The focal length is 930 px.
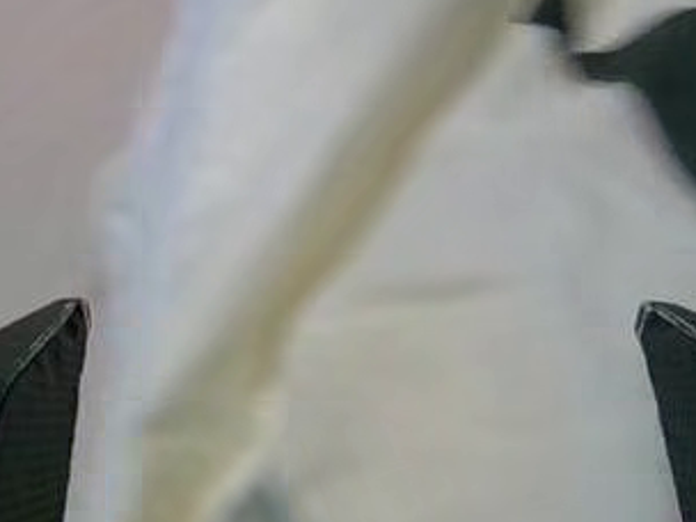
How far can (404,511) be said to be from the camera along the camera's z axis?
14.3 centimetres

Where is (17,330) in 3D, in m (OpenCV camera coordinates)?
(-0.035, 0.007, 0.097)

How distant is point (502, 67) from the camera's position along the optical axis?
0.661 ft

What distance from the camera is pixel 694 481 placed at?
10.3 centimetres

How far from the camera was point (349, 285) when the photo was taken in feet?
0.560

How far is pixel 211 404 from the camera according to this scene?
0.508ft

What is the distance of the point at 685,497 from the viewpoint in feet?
0.348

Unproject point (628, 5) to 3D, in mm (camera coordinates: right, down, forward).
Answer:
(63, -58, 211)

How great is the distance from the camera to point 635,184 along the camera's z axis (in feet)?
0.558

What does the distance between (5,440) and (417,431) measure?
0.081m

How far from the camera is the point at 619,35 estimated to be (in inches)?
7.98

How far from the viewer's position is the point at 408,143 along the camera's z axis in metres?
0.186

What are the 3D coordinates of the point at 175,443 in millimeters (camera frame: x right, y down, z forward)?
(-28, 29, 150)
